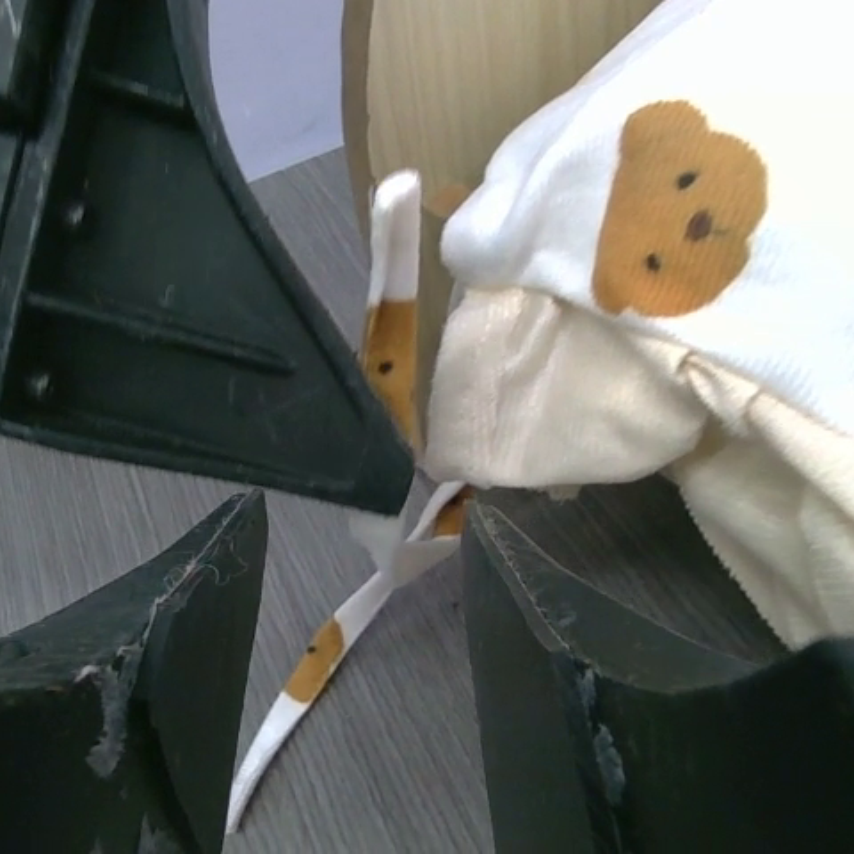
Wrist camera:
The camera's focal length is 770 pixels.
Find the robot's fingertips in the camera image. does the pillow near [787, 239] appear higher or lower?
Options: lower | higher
higher

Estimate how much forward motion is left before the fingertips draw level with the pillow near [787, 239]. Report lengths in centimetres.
2.2 centimetres

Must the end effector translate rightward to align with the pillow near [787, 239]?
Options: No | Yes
Yes

